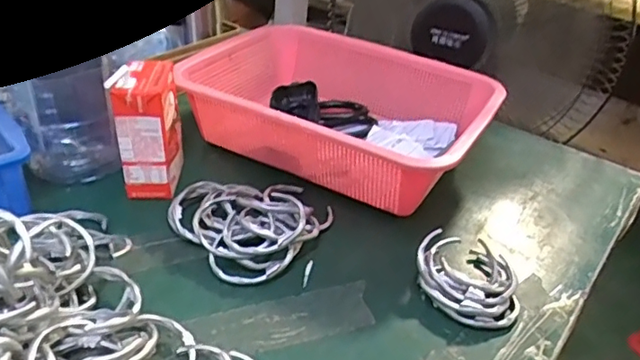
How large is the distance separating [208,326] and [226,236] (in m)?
0.078

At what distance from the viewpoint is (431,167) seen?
1.448 ft

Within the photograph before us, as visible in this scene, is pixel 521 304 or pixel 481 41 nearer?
pixel 521 304

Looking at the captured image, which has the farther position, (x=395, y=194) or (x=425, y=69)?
(x=425, y=69)

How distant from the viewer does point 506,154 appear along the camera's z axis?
0.620m

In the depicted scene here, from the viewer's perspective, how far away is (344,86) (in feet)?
2.238

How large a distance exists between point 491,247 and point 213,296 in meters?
0.240

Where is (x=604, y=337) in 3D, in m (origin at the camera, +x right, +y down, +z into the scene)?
(0.690, 0.381, 1.332)

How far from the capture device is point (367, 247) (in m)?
0.465

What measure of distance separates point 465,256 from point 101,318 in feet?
0.938

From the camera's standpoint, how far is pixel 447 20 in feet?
2.192

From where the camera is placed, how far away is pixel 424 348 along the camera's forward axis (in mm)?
384

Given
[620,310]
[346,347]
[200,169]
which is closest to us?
[346,347]

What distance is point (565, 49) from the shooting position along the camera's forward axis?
0.701 meters

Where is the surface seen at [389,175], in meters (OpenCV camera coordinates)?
(0.059, -0.003, 0.466)

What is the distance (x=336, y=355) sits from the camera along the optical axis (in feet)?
1.219

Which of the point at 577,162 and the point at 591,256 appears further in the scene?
the point at 577,162

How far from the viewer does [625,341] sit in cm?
134.1

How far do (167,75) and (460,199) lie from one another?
302mm

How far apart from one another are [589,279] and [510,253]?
0.064 metres

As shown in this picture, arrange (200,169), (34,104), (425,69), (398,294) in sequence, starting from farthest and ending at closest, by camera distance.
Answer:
(425,69)
(200,169)
(34,104)
(398,294)

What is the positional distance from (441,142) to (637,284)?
1.252 meters

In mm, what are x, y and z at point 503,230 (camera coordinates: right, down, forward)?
(166, 46, 496)
